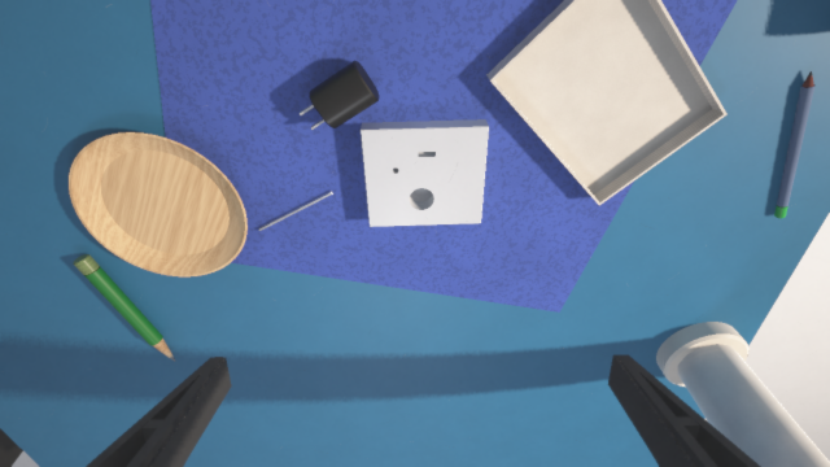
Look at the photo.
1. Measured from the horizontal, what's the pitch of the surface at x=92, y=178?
29°
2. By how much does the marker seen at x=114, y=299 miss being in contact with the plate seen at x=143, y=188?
29 millimeters
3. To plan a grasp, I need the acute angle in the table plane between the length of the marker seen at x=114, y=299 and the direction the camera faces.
13°
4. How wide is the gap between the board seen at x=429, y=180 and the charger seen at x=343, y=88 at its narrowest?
11 millimeters
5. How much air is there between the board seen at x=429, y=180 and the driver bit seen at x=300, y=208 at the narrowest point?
30 millimeters
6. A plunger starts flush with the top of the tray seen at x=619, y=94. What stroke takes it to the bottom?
14 millimeters
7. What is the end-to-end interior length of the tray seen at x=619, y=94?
142 millimeters
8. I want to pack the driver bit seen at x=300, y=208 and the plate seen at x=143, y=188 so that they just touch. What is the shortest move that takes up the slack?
12 millimeters
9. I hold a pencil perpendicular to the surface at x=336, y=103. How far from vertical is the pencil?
1°
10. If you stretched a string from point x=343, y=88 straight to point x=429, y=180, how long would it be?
98 millimeters
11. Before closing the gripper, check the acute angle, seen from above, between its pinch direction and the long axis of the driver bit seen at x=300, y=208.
27°
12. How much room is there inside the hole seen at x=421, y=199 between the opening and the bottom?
14 millimeters
